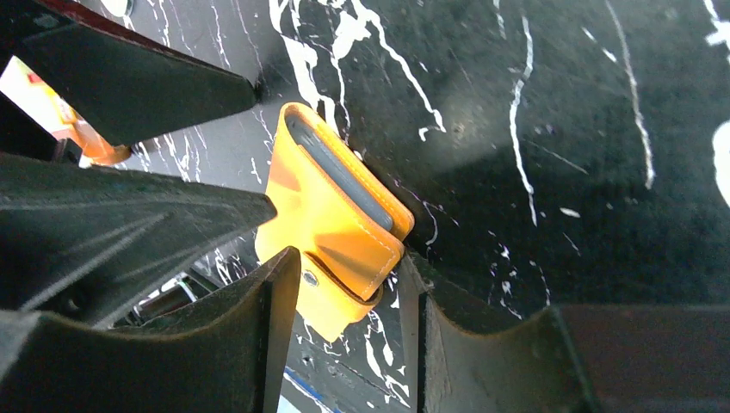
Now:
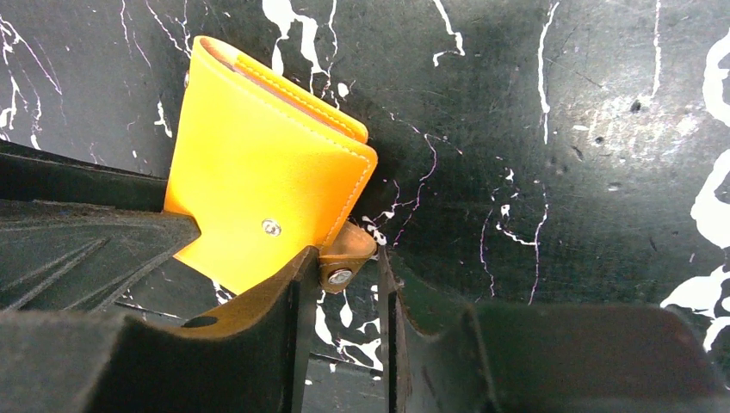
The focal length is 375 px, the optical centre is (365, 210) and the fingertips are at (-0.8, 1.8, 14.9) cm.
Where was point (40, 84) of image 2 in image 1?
[197, 141]
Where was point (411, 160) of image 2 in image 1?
[417, 224]
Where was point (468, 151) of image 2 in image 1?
[463, 222]
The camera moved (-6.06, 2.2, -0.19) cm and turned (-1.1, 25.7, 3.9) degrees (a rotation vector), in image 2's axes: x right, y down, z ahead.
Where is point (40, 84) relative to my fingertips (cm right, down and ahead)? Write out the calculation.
In image 1: (197, 141)
Lens distortion: small
With the camera's turn undone = (197, 141) rotated by (1.1, -25.7, -3.9) degrees = (-89, 127)
Shift in x = -89 - 40 = -129 px
Pixels from centre = -89 - 365 = -454 px
Depth = (focal length × move right - pixels from centre × move ahead) / shift = (375 × (-6.06) - (-454) × (-0.19)) / (-129) = (-2272.5 - 86.26) / (-129) = -2358.76 / (-129) = 18.3 cm
Right of the camera ≈ -16.1 cm
Down from the camera ≈ -6.2 cm
From the fingertips = (right, down, depth) - fingertips = (-16.1, -6.2, 18.3) - (-0.8, 1.8, 14.9) = (-15.3, -8.0, 3.4) cm
Between the fingers? no
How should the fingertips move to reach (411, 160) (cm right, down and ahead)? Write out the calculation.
In image 1: (417, 224)
Lens distortion: small
With the camera's turn undone = (417, 224) rotated by (1.1, -25.7, -3.9) degrees = (245, 219)
Shift in x = 245 - 411 = -166 px
Pixels from centre = 245 - 365 = -120 px
Depth = (focal length × move right - pixels from centre × move ahead) / shift = (375 × (-6.06) - (-120) × (-0.19)) / (-166) = (-2272.5 - 22.8) / (-166) = -2295.3 / (-166) = 13.8 cm
Right of the camera = (x - centre x) × depth / focal length = (411 - 365) × 13.8 / 375 = 1.7 cm
Down from the camera = (y - centre y) × depth / focal length = (160 - 210) × 13.8 / 375 = -1.8 cm
From the fingertips = (right, down, depth) - fingertips = (1.7, -1.8, 13.8) - (-0.8, 1.8, 14.9) = (2.5, -3.6, -1.1) cm
Between the fingers? no
